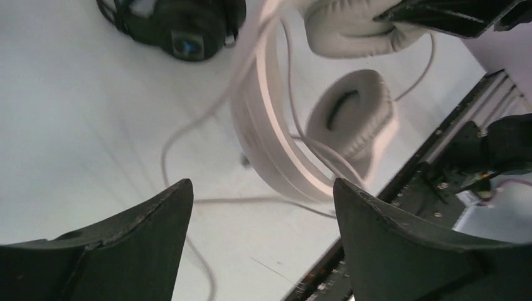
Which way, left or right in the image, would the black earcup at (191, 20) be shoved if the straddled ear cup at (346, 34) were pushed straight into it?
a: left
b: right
a

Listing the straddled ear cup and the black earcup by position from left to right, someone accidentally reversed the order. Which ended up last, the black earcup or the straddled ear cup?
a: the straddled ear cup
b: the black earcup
b

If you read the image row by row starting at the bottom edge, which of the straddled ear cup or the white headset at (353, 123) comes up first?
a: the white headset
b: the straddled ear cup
a

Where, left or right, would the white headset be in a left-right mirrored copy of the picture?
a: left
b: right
a

